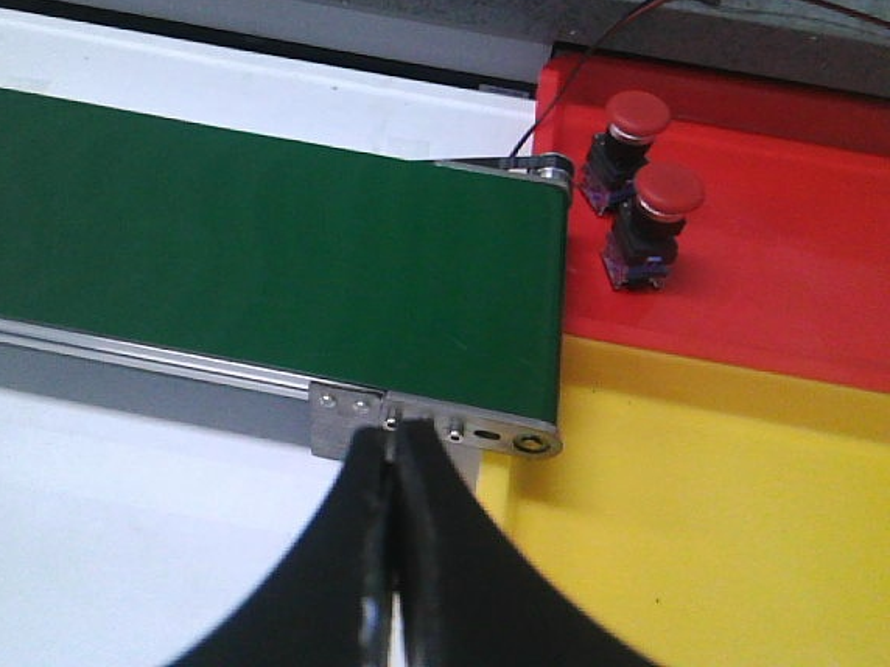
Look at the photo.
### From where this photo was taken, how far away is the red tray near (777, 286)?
approximately 18.9 inches

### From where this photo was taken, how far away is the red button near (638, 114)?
approximately 18.0 inches

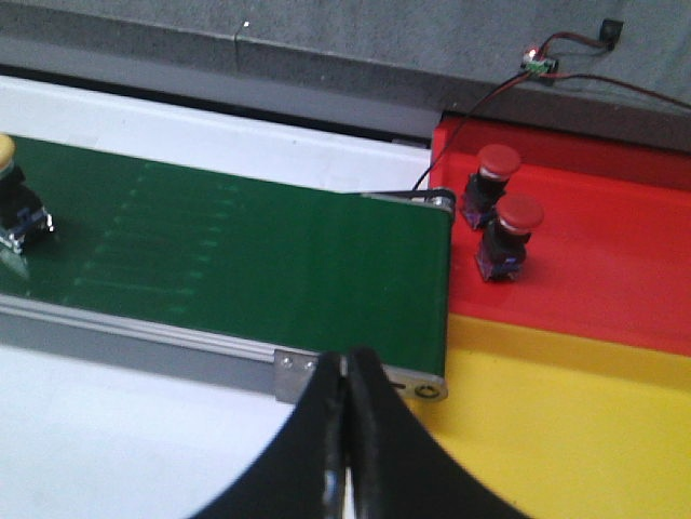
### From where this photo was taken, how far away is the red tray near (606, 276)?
approximately 19.4 inches

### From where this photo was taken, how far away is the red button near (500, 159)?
approximately 18.5 inches

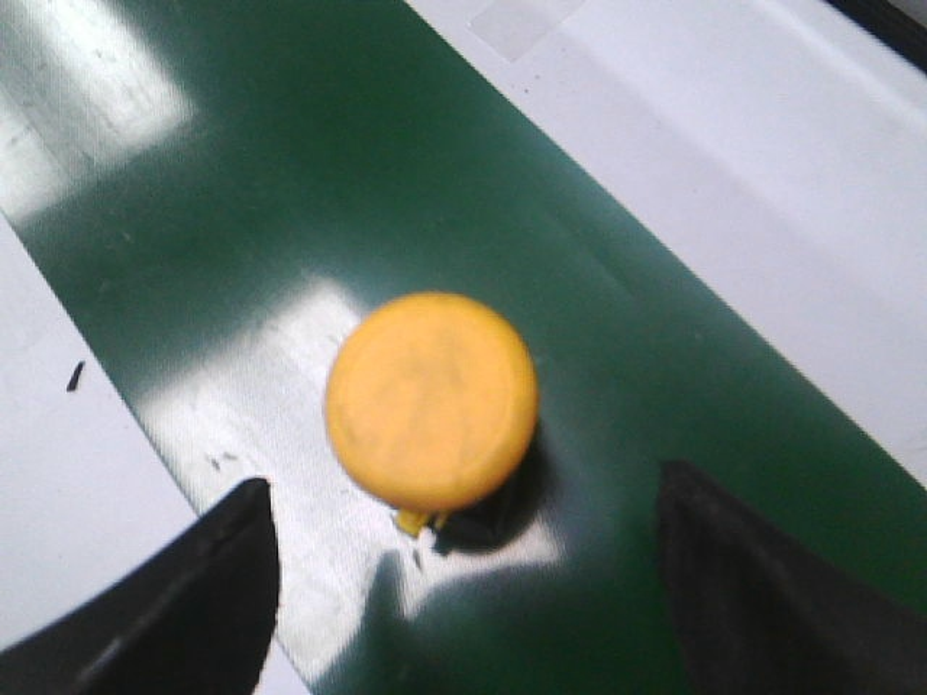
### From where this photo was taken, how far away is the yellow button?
approximately 4.7 inches

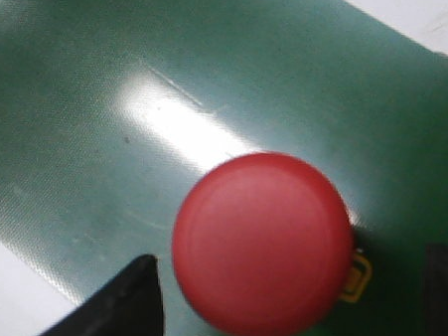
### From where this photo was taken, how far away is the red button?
approximately 4.1 inches

